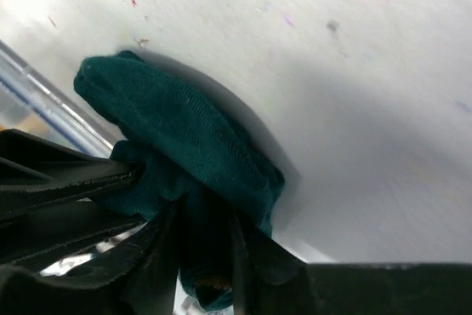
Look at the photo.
Give the horizontal offset in the image from the fingertips to the fabric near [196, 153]. -> left: 0.1 centimeters
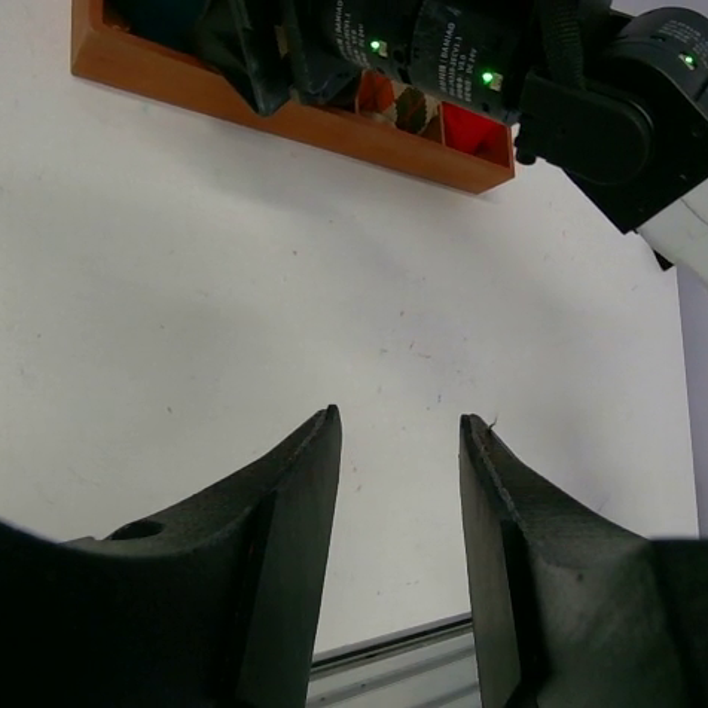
Give the horizontal offset in the image from the fingertips to the orange wooden tray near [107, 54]. -> left: 17.5 centimeters
